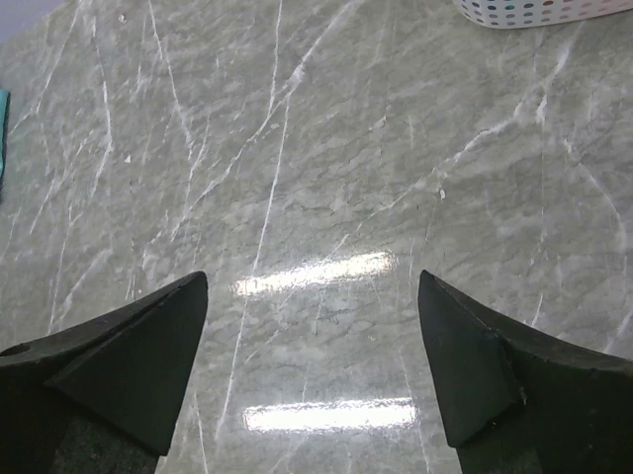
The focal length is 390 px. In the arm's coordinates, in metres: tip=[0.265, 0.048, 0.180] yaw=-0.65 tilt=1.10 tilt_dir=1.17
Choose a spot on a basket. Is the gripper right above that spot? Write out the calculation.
Basket: at (493, 14)
Where the gripper would land: (414, 293)
Error right in the picture ≈ 0.072 m
Error up in the picture ≈ 0.195 m
Picture right, in the arm's axes = (cos(yaw), sin(yaw)) = (cos(-0.65), sin(-0.65)) = (0.796, -0.605)
Picture up, in the arm's axes = (-sin(yaw), cos(yaw)) = (0.605, 0.796)
Move = error right × picture right + error up × picture up = 0.072 × (0.796, -0.605) + 0.195 × (0.605, 0.796) = (0.175, 0.112) m
Target = tip + move = (0.265, 0.048) + (0.175, 0.112) = (0.440, 0.160) m
Length of the move = √(0.175² + 0.112²) = 0.208 m
Lined up (within 0.02 m)? 0.208 ≥ 0.02, so no
